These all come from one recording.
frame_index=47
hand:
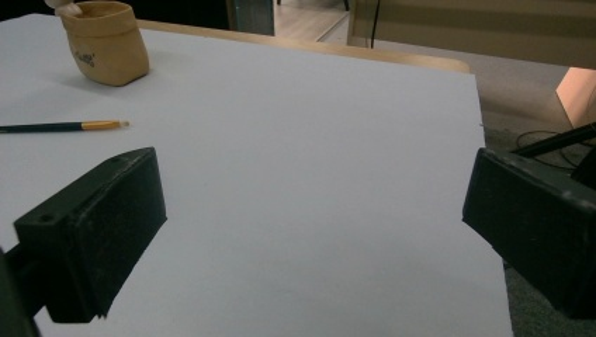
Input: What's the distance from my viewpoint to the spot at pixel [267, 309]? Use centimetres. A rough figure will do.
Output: 16 cm
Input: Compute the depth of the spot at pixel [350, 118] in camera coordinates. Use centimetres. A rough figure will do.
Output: 31 cm
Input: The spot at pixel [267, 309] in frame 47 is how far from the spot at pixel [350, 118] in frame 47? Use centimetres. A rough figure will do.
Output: 20 cm
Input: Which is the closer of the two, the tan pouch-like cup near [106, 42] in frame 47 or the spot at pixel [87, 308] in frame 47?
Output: the spot at pixel [87, 308] in frame 47
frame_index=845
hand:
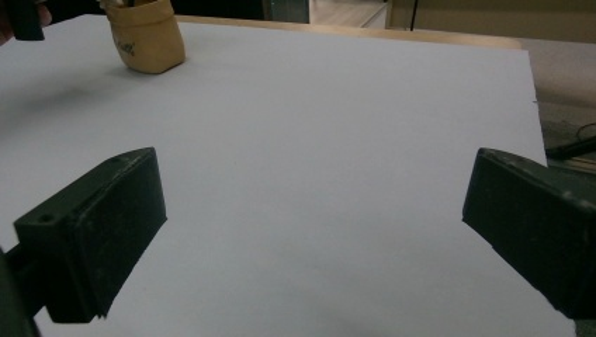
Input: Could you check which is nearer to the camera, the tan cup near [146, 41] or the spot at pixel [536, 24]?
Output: the tan cup near [146, 41]
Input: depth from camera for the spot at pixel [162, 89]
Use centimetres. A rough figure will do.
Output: 35 cm
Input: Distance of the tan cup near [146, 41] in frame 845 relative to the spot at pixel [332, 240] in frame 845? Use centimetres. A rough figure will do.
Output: 32 cm
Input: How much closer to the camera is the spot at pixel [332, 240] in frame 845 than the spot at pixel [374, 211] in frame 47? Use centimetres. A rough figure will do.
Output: 4 cm
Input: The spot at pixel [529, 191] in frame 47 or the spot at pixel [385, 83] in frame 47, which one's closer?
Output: the spot at pixel [529, 191] in frame 47
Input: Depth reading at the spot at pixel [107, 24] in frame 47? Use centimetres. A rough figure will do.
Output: 32 cm
